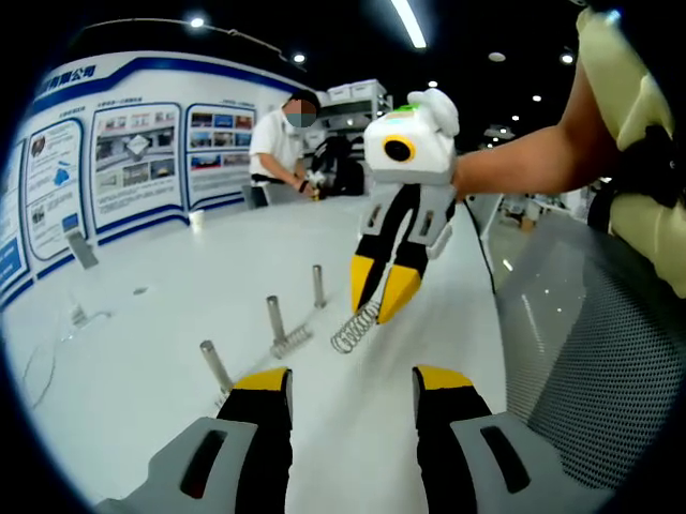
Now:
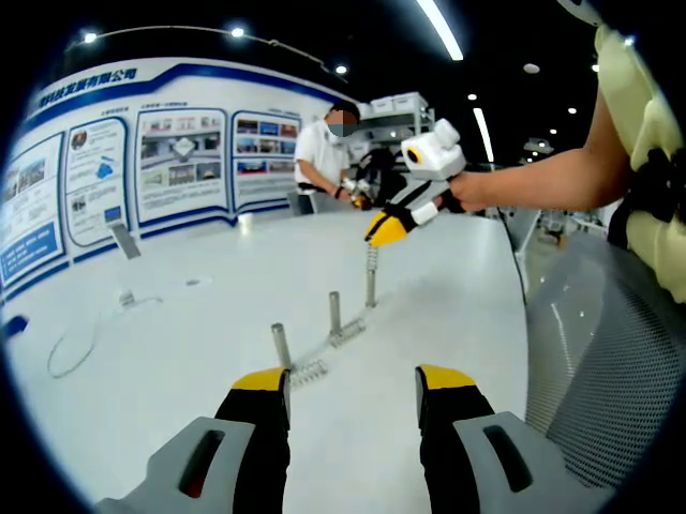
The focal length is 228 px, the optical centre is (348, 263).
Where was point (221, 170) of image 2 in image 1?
[175, 167]
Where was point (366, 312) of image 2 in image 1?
[314, 313]
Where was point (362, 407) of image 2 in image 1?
[314, 431]
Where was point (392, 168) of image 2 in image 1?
[348, 156]
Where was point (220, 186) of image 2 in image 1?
[174, 184]
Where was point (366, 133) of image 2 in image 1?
[322, 121]
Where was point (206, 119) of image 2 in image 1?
[160, 114]
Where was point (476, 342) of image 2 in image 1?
[442, 341]
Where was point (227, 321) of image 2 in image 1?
[170, 334]
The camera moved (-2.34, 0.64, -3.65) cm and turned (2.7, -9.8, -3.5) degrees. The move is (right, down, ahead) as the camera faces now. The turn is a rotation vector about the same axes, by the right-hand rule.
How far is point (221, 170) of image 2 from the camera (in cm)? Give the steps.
In image 1: (175, 167)
Lens distortion: too large to triangulate
Estimated depth ≈ 187.8 cm
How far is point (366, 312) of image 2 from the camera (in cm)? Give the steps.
In image 1: (314, 313)
Lens distortion: small
Without the rotation = (314, 313) rotated by (-2.7, 9.8, 3.5) degrees = (350, 323)
Parallax in x = 350 − 366 = -16 px
Pixels from centre = 350 − 348 = 2 px
Depth = (focal length × move right − pixels from centre × move ahead) ÷ parallax = (228 × (-2.34) − 2 × (-3.65)) ÷ (-16) = (-533.52 − (-7.3)) ÷ (-16) = -526.22 ÷ (-16) = 32.9 cm
